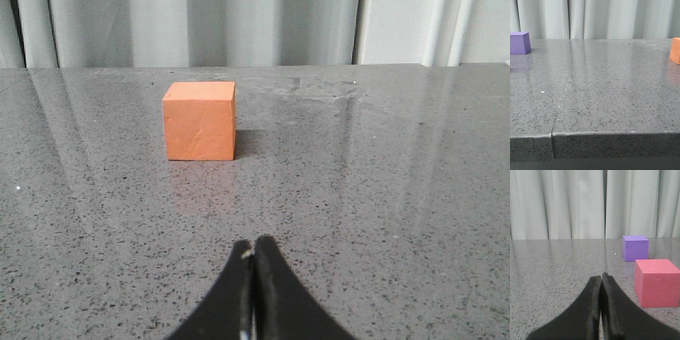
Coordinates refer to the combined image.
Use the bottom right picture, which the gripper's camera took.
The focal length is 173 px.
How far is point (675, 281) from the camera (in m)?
0.265
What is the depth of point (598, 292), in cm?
9.6
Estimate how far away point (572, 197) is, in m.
0.697
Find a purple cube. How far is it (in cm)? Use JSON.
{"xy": [635, 248], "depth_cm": 45.9}
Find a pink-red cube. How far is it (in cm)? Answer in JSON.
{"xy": [657, 282], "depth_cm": 26.7}
